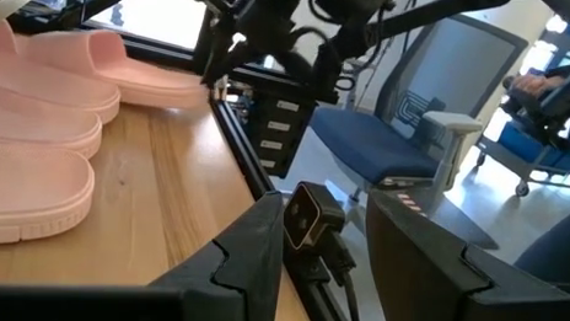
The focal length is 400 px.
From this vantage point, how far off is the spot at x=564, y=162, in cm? 296.0 cm
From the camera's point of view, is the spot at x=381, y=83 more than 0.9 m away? yes
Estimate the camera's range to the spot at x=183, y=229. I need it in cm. 32.4 cm
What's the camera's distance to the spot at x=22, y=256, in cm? 24.6 cm
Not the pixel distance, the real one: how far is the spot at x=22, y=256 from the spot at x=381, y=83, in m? 1.796 m
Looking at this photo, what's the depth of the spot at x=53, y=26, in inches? 22.1 in
